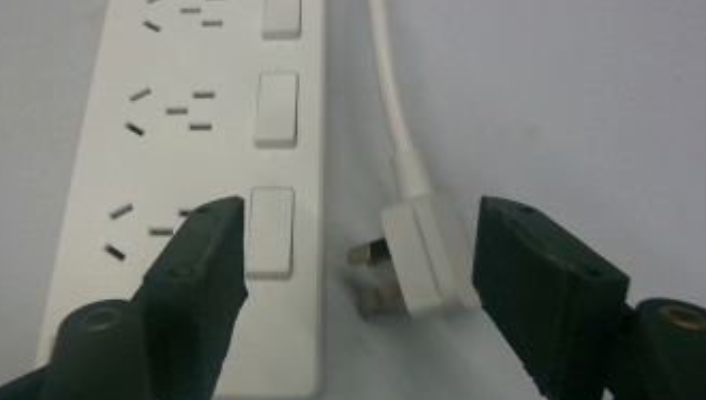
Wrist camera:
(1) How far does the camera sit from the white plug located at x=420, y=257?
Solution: It's about 13.5 cm away.
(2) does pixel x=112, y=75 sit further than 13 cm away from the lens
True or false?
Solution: true
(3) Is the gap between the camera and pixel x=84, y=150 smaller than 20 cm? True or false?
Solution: true
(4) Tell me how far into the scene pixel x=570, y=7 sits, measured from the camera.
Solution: Close to 20.6 cm.
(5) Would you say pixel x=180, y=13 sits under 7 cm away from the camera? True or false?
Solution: false
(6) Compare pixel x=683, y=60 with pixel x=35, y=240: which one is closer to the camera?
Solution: The nearer one is pixel x=35, y=240.
